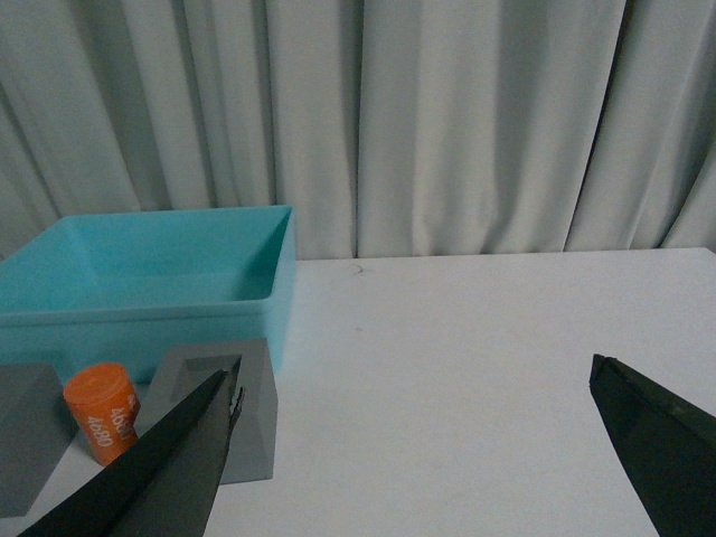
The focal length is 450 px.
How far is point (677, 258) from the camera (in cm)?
67.4
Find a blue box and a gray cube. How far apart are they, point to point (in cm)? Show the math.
Blue box: pixel (107, 288), depth ≈ 63.7 cm
Gray cube: pixel (38, 427), depth ≈ 36.5 cm
Difference in the image plane ≈ 14.4 cm
Depth difference = 63.7 − 36.5 = 27.2 cm
Straight-line distance = √(difference in the image plane² + depth difference²) = √(14.4² + 27.2²) = 30.8 cm
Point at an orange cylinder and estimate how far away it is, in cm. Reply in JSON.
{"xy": [101, 396], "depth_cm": 34.8}
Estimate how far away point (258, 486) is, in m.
0.369
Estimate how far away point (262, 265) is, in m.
0.653
